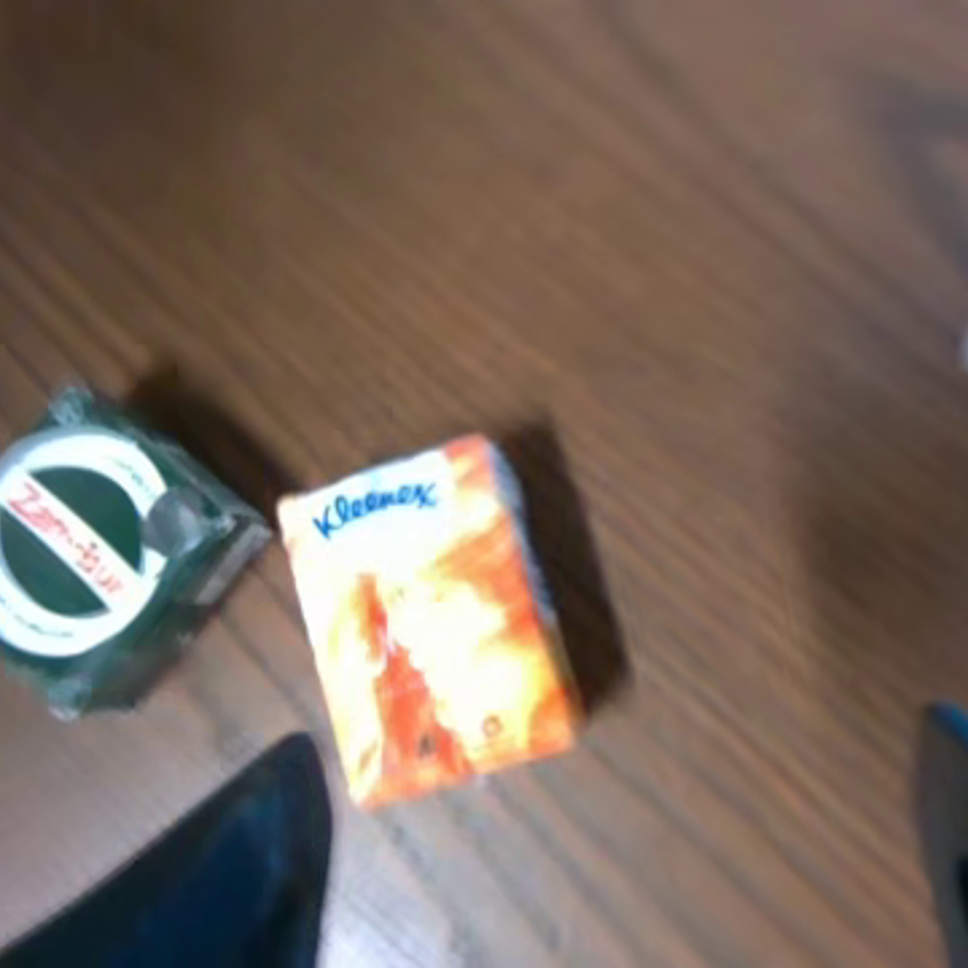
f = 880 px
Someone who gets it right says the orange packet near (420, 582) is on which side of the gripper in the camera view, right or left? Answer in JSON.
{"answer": "left"}
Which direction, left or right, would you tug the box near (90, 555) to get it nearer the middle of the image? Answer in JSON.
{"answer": "right"}
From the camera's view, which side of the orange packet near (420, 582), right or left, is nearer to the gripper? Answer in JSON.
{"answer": "right"}
